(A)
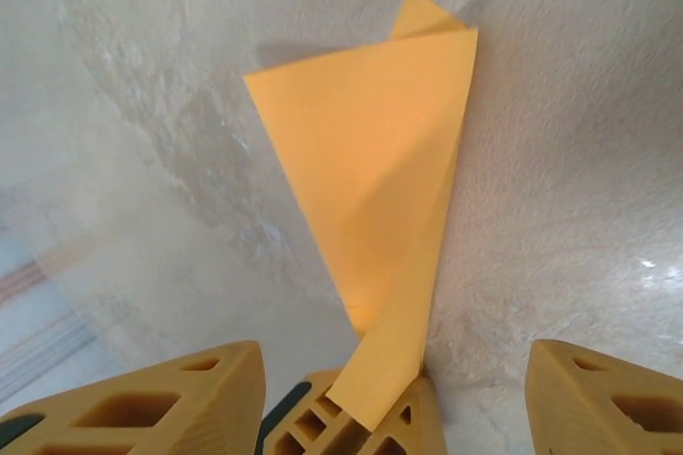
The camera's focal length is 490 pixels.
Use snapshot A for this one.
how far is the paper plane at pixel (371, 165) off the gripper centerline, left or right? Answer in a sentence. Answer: In the left-right direction, the paper plane at pixel (371, 165) is displaced from the claw by 0.8 cm to the left.
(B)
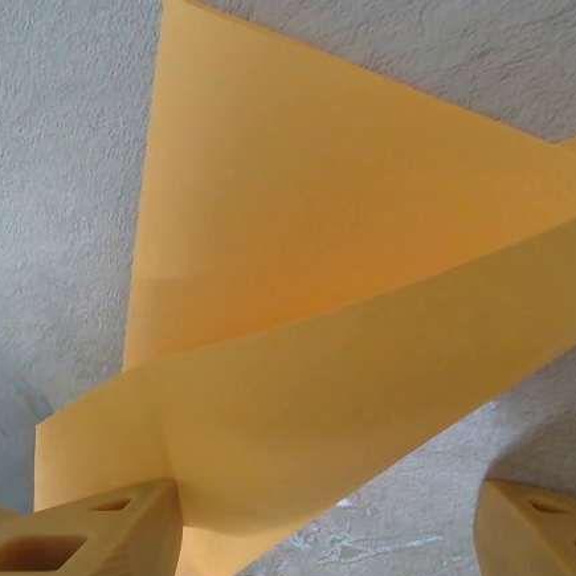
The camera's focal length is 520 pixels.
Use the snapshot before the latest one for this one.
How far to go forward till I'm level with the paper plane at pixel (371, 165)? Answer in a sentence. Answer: Along the gripper's pointing direction, the paper plane at pixel (371, 165) lies ahead of the fingertips by 7.1 cm.
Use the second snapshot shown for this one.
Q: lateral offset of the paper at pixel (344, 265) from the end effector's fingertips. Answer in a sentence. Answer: Measured left/right from the fingertips, the paper at pixel (344, 265) sits 0.2 cm to the right.
